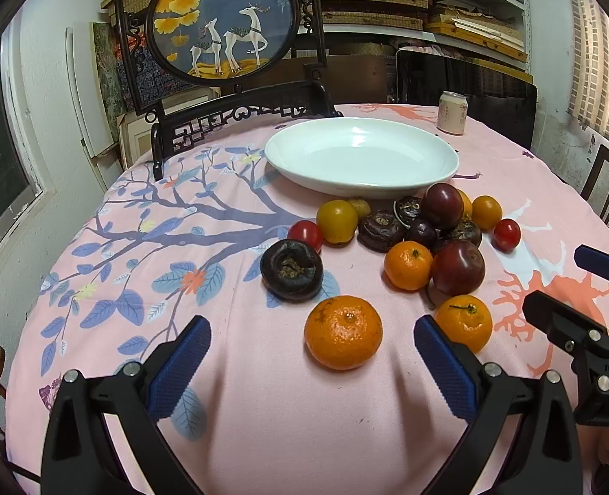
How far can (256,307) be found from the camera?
176mm

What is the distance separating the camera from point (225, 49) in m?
0.34

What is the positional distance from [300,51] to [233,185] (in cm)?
109.7

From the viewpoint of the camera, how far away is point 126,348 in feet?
0.49

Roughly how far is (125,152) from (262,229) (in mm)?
1387

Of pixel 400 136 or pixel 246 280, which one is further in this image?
pixel 400 136

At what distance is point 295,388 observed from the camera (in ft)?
0.43

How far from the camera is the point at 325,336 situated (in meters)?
0.13

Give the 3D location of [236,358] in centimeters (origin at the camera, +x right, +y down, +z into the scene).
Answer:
(-4.4, 7.2, 14.8)

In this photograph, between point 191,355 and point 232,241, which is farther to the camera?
point 232,241

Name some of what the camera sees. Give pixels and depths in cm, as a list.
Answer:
- plate [362,186]: 21.3 cm
- mandarins [343,338]: 12.4 cm

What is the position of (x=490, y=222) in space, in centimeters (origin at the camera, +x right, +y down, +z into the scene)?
(18.6, -2.4, 20.0)

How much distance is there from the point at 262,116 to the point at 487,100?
6.503 feet

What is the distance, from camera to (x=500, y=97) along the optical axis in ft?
4.04

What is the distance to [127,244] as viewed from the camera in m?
0.25

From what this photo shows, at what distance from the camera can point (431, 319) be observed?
0.10m

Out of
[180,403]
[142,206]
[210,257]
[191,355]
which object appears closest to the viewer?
[191,355]

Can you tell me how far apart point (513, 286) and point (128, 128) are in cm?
160.4
